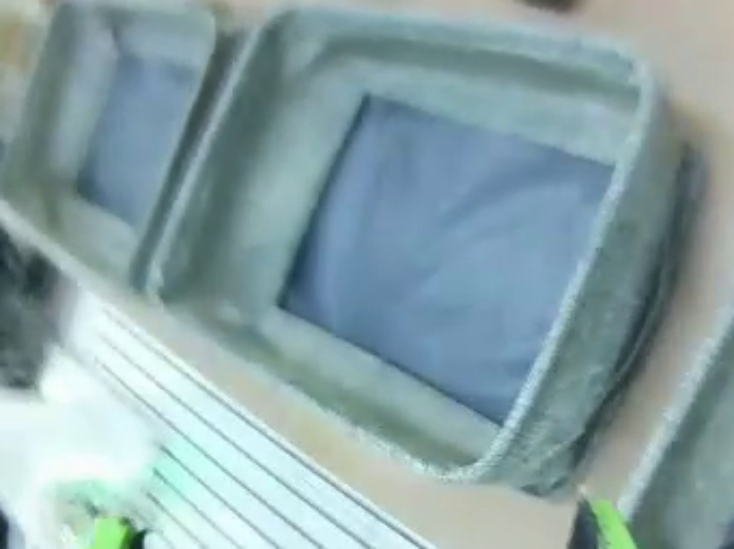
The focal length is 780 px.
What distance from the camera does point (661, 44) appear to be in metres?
0.429

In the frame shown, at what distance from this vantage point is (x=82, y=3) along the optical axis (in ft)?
2.298

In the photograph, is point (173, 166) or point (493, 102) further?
point (173, 166)

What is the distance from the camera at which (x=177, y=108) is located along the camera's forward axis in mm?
682

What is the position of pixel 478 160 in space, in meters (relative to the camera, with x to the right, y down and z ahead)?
(0.070, -0.072, 0.485)

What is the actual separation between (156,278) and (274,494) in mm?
308

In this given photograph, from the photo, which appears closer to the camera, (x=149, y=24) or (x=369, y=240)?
(x=369, y=240)

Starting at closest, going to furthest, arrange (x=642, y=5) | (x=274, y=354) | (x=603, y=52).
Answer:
(x=603, y=52)
(x=642, y=5)
(x=274, y=354)

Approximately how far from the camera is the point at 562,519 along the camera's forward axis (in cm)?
41.7

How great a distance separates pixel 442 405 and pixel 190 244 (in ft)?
0.662

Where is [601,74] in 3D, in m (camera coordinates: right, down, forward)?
(0.116, -0.099, 0.366)

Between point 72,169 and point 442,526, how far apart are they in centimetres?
53.3

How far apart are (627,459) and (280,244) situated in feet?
0.923

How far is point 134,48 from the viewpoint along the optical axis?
0.736 meters

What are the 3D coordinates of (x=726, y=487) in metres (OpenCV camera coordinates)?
(0.184, 0.106, 0.359)

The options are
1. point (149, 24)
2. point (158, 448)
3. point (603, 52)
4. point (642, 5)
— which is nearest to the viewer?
point (603, 52)

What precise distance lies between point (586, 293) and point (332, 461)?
0.843 feet

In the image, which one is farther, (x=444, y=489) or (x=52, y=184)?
(x=52, y=184)

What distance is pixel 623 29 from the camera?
445 mm

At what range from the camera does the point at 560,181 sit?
1.470 feet

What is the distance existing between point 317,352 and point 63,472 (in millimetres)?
453

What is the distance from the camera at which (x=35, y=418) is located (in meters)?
0.799

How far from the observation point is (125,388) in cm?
88.8
